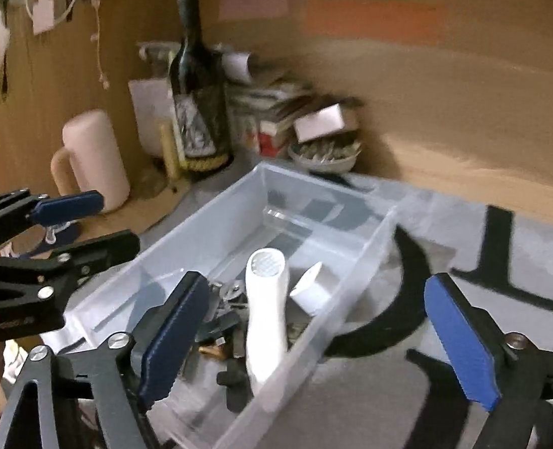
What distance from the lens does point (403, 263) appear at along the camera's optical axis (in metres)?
0.317

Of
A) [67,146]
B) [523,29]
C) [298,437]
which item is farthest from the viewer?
[67,146]

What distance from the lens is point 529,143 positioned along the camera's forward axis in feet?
1.041

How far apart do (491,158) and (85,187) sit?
2.032 feet

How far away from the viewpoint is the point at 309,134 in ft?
1.427

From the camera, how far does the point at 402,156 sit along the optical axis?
1.484 feet

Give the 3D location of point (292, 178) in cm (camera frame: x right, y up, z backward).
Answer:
(1.7, 5.0, -33.4)

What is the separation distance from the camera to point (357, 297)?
280mm

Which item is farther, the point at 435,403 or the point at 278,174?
the point at 278,174

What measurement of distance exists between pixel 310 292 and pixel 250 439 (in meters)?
0.132

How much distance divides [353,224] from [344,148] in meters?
0.157

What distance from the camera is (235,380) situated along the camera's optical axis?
0.211 meters

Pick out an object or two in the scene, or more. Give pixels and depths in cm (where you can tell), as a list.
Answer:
- white plug adapter (312, 289): 25.6 cm
- small bowl (324, 155): 42.4 cm
- clear plastic bin (233, 216)
- dark wine bottle (196, 90): 36.5 cm
- pink mug (95, 160): 40.3 cm

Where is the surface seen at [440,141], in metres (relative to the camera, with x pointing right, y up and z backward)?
(0.241, 0.121, -0.403)

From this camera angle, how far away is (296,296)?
0.875 feet

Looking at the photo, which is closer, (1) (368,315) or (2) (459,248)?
(1) (368,315)

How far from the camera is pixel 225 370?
0.244 meters

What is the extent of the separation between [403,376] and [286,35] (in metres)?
0.496
